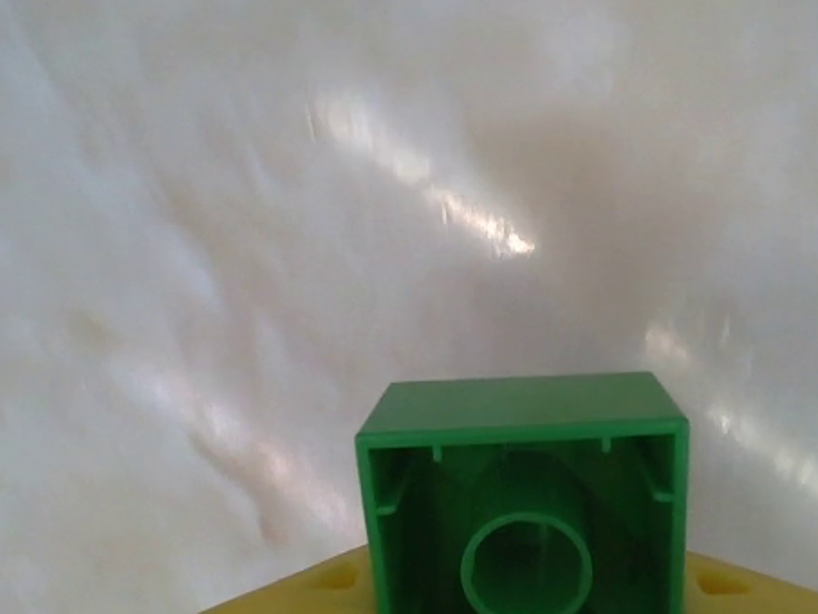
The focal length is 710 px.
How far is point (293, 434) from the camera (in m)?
0.13
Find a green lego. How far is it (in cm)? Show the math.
Location: (522, 499)
Edge pixels: (372, 558), (683, 558)
Span in the image = 683 - 372 = 311 px
Actual span ≈ 3.2 cm
Distance = focal length × actual span / span in the image = 710 × 3.2 / 311 = 7.3 cm
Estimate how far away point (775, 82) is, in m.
0.12
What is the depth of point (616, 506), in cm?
8.7
